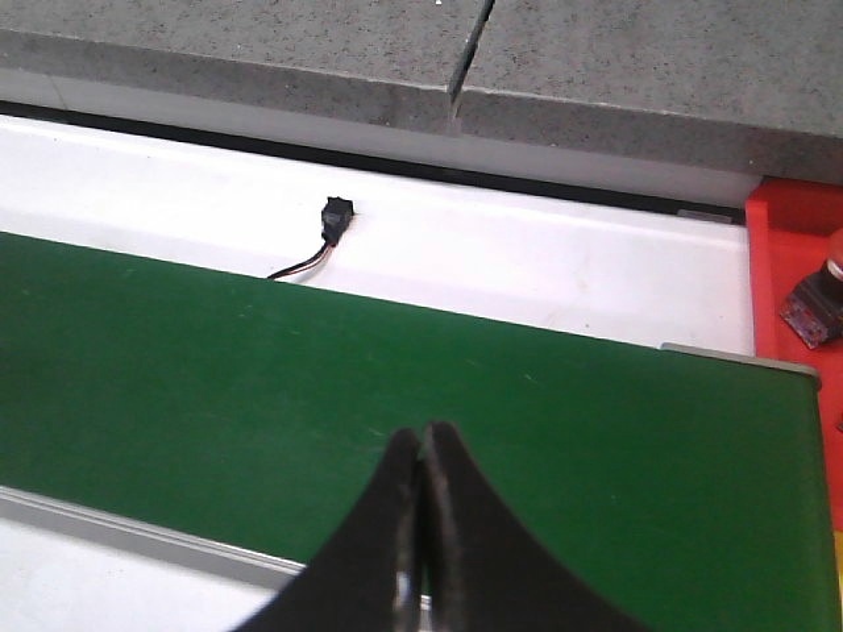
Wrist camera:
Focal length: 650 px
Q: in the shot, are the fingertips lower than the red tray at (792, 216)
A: Yes.
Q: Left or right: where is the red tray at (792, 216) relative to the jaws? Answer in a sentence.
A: For the red tray at (792, 216), it's right.
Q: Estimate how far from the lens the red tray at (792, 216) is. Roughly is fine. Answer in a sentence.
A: The camera is 0.46 meters from the red tray at (792, 216).
